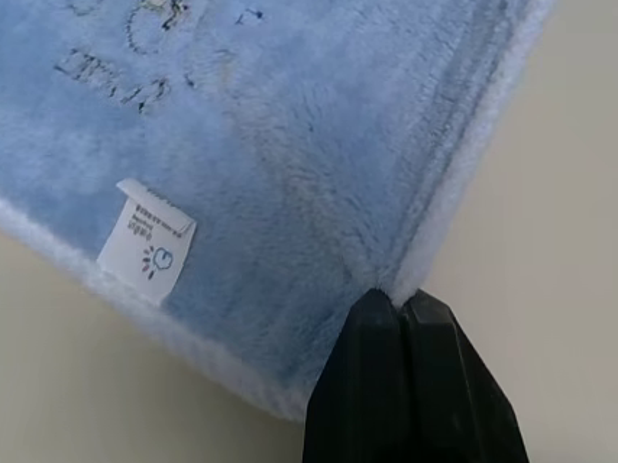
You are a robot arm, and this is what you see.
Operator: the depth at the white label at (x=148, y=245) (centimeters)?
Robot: 13.4
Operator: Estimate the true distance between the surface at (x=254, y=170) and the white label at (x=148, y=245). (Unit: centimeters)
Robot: 3.0
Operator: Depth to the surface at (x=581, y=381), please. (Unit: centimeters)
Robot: 13.7
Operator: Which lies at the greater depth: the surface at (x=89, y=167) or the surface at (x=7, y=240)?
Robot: surface at (x=7, y=240)
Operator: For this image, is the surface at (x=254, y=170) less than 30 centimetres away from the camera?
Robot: Yes.
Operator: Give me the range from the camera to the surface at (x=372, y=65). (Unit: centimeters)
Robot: 13.6
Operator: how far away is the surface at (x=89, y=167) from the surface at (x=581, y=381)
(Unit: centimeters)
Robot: 13.1
